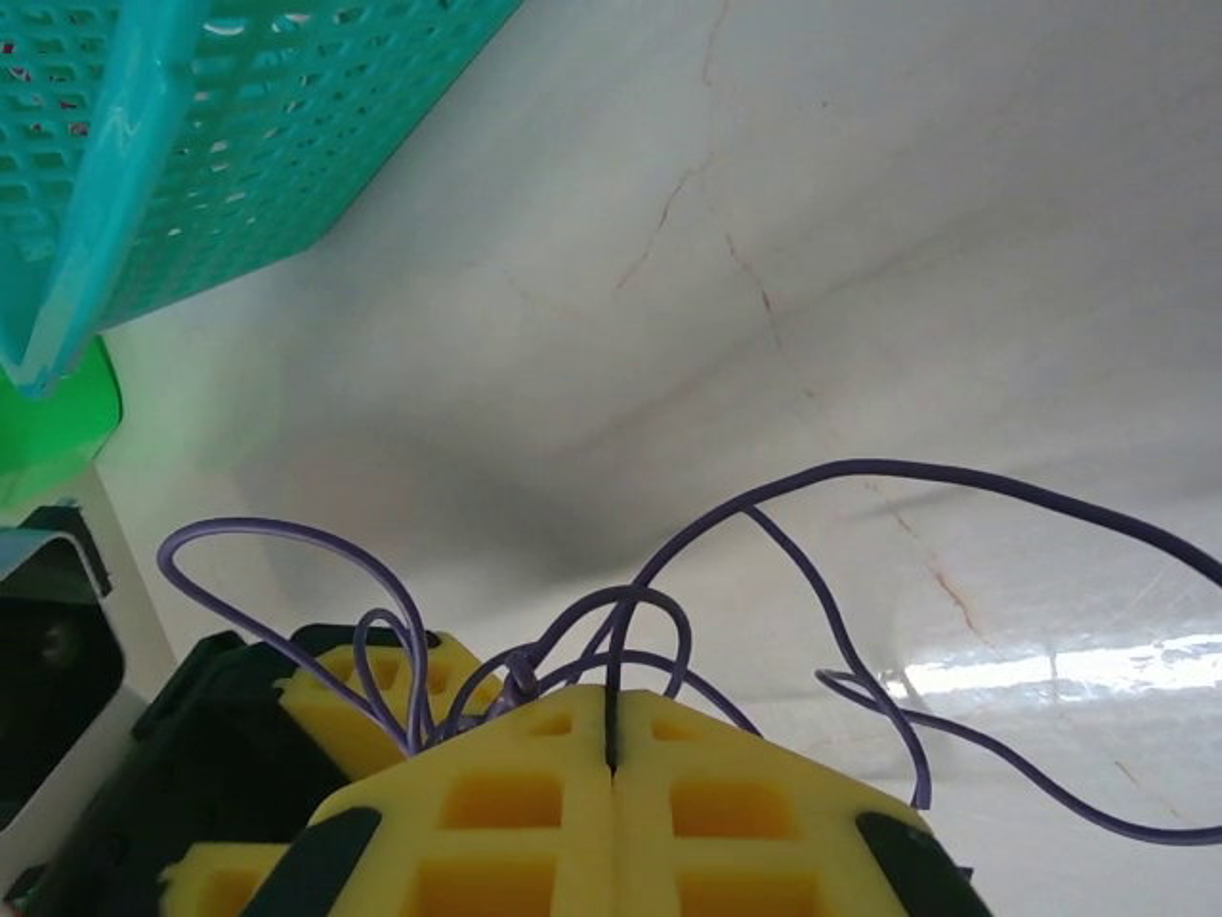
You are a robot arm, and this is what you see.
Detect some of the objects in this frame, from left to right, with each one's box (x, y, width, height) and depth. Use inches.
- teal plastic basket: [0, 0, 521, 394], 4.9 in
- green plastic container: [0, 340, 122, 168], 19.6 in

